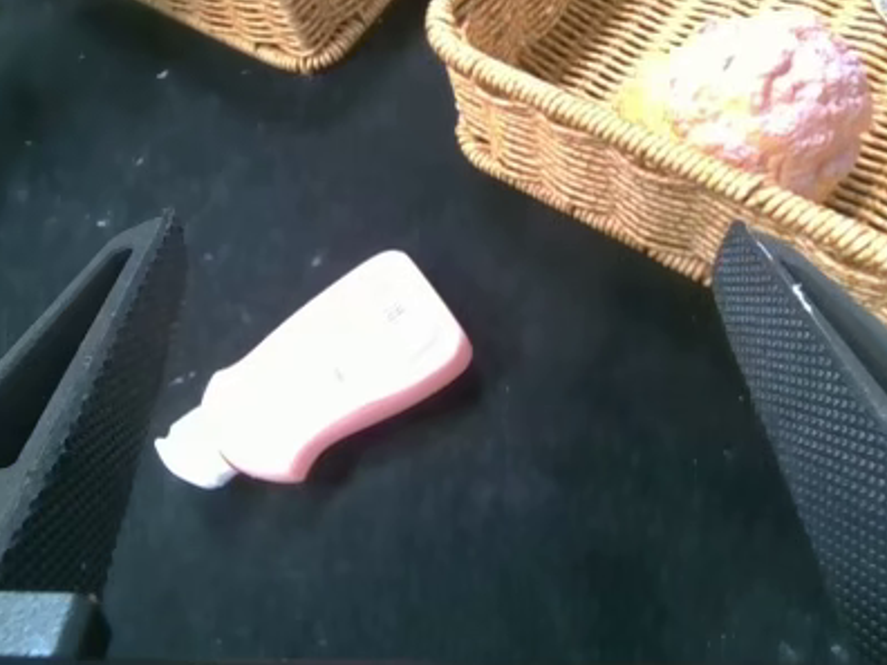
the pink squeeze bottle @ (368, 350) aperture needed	5 cm
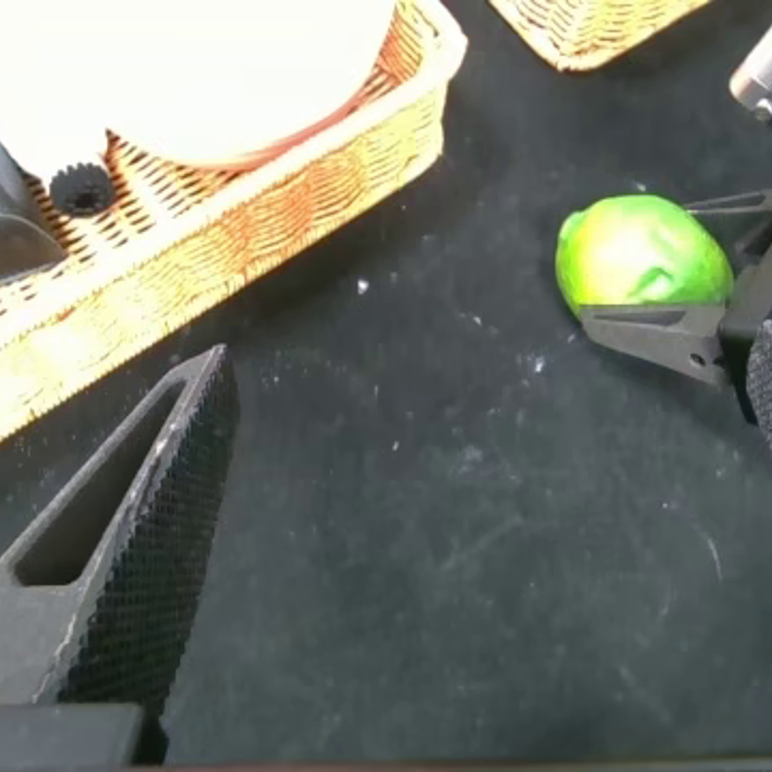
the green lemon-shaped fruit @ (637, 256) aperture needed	5 cm
